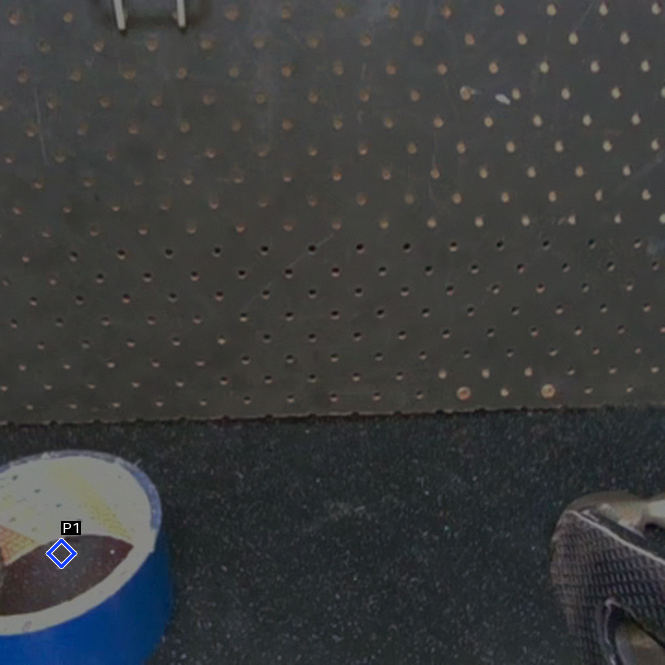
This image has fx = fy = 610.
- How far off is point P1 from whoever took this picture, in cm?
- 29.4 cm
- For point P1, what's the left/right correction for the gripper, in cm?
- left 10.9 cm
